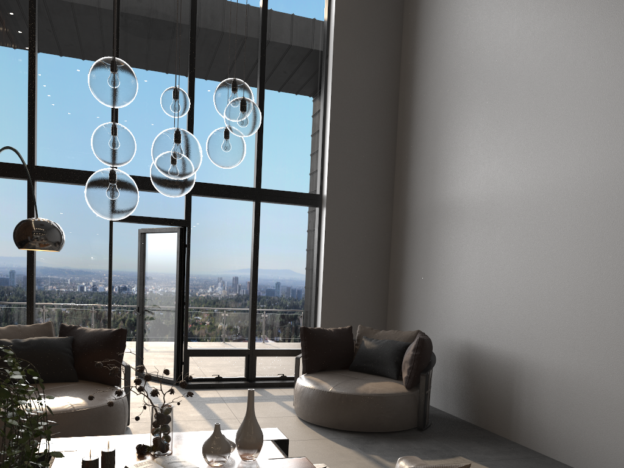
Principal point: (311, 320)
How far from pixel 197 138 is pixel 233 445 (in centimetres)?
471

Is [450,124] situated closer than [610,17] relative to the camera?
No

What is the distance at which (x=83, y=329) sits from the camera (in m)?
4.80

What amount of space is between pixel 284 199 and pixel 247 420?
4454mm

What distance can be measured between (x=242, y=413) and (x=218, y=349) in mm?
1516

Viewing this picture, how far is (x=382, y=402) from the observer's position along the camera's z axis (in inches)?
191

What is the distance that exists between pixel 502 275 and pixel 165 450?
3.52 meters

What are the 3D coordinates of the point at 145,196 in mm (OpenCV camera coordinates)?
(-2002, -1493, 6406)

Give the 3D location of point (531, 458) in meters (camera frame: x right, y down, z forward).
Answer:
(1.79, 1.13, 4.36)

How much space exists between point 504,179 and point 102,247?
4.49 m

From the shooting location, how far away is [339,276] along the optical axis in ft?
23.0

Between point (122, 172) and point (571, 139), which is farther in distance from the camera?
point (571, 139)

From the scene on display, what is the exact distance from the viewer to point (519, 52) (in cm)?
486

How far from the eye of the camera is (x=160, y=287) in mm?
6857

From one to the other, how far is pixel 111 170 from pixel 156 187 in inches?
15.7

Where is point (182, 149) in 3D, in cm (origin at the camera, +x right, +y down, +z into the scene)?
(-60, -80, 248)

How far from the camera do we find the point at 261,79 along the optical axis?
21.7 feet

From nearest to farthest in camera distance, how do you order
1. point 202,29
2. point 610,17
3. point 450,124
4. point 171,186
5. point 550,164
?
point 171,186 < point 610,17 < point 550,164 < point 450,124 < point 202,29

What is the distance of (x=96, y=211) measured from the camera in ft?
8.05

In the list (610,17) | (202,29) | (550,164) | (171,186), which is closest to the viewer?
(171,186)

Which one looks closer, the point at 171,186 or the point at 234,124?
the point at 234,124

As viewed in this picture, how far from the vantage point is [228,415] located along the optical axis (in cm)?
533

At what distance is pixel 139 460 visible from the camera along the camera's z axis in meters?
2.88
